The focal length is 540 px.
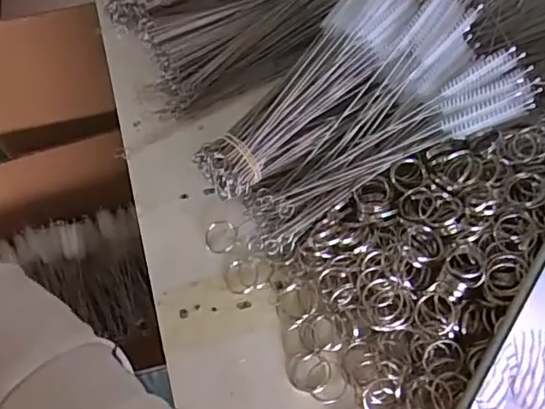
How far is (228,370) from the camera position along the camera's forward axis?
34.4 cm

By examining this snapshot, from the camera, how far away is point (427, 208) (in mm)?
358

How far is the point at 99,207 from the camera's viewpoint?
86.7cm

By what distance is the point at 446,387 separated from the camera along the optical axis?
1.042 feet

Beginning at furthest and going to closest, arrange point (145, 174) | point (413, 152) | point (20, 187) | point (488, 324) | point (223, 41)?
point (20, 187), point (223, 41), point (145, 174), point (413, 152), point (488, 324)

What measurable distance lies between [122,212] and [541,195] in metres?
0.72

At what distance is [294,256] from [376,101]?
0.13 metres

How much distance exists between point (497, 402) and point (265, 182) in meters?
0.20

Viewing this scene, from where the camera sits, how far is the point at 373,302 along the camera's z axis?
1.112 feet

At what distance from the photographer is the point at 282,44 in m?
0.46

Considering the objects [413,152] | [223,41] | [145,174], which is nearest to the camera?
[413,152]

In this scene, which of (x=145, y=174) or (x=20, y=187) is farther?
(x=20, y=187)

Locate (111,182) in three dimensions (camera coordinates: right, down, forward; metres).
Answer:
(-0.253, -0.034, 0.848)

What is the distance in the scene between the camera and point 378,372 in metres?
0.33

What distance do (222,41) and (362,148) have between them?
0.17 meters

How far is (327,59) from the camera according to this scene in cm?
39.7

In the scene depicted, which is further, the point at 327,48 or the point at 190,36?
the point at 190,36

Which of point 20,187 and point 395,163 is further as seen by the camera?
point 20,187

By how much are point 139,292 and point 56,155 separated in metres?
0.25

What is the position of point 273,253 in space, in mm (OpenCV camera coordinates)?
(1, 34, 375)

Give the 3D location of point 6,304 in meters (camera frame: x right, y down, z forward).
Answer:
(-0.139, 0.052, 0.281)

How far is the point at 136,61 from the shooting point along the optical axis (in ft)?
1.52

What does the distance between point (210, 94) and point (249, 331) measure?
0.679ft
